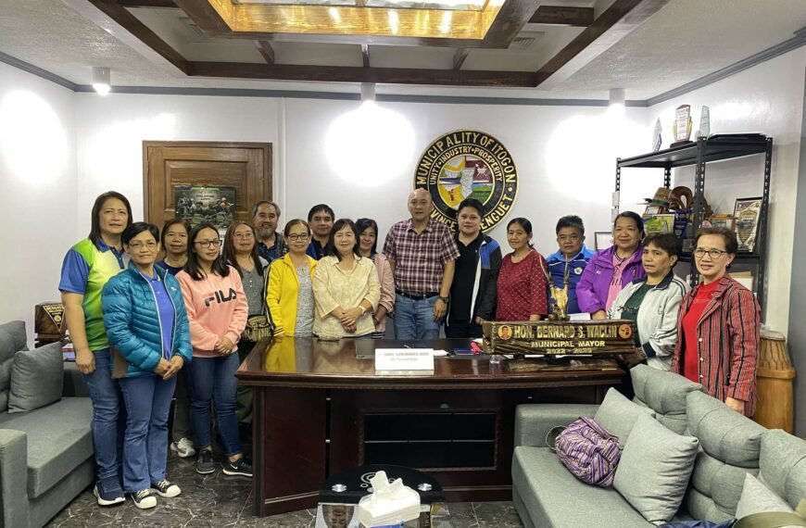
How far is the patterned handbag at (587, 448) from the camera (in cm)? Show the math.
Edges: (554, 438), (612, 482)
Physical size ≈ 28.8 cm
Size in pixels = √((612 - 554)² + (482 - 438)²) = 73 px
Focal length ≈ 570 px
Distance from the camera = focal length · physical size / size in pixels = 570 · 28.8 / 73 = 224.9 cm
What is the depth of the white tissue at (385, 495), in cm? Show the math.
Edges: (358, 504), (421, 504)
Physical size ≈ 19.6 cm
Size in pixels = 421 - 358 = 63 px
Distance from the camera = focal length · physical size / size in pixels = 570 · 19.6 / 63 = 177.3 cm
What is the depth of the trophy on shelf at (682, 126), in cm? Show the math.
Edges: (682, 104), (682, 143)
Physical size ≈ 25.5 cm
Size in pixels = 143 - 104 = 39 px
Distance from the camera = focal length · physical size / size in pixels = 570 · 25.5 / 39 = 372.7 cm
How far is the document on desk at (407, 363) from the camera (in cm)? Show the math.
Edges: (374, 361), (434, 361)
Physical size ≈ 28.2 cm
Size in pixels = 434 - 374 = 60 px
Distance from the camera = focal length · physical size / size in pixels = 570 · 28.2 / 60 = 267.9 cm
